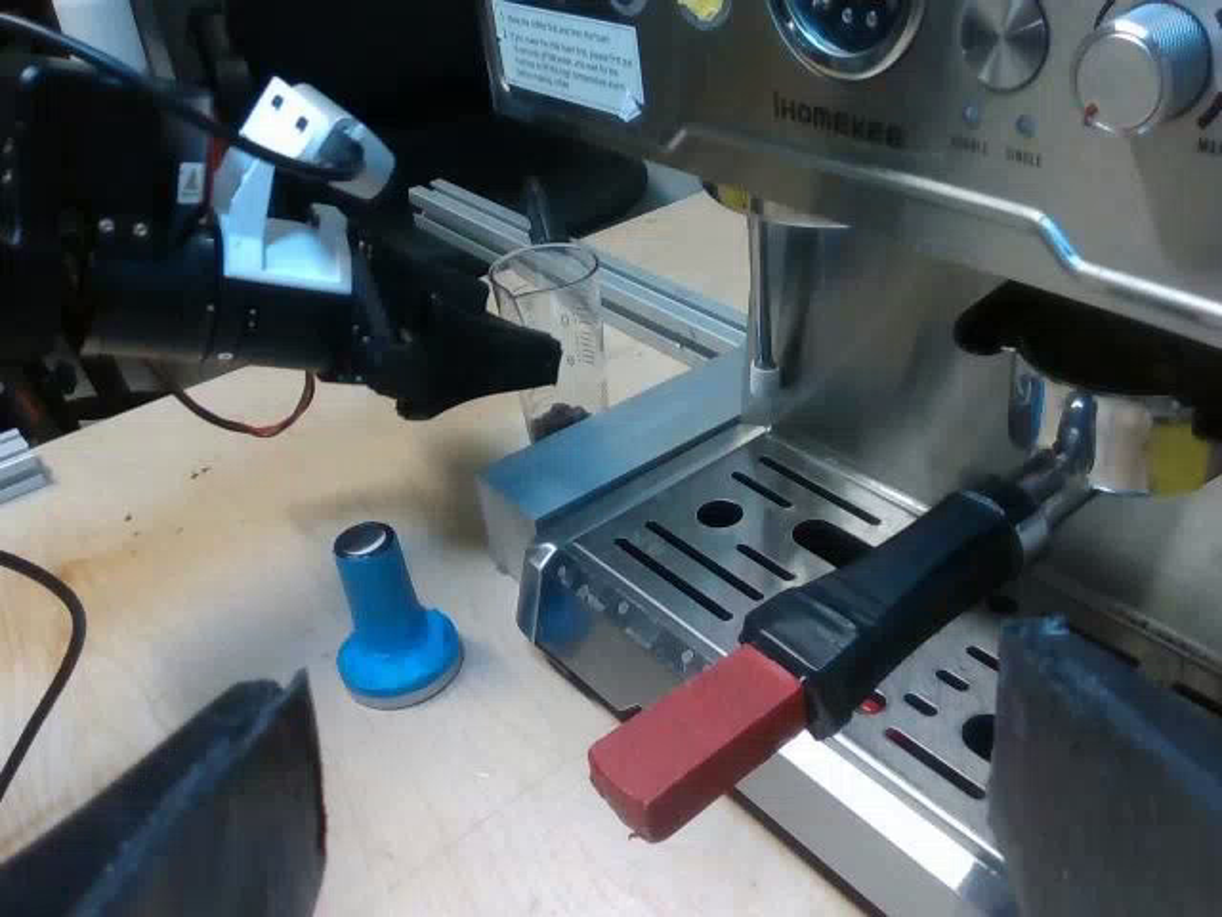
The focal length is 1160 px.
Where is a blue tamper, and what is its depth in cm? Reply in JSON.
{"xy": [401, 654], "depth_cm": 47.4}
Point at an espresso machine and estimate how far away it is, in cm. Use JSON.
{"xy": [965, 419], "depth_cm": 42.3}
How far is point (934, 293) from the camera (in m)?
0.410
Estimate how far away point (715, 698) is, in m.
0.253
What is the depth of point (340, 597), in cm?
54.0
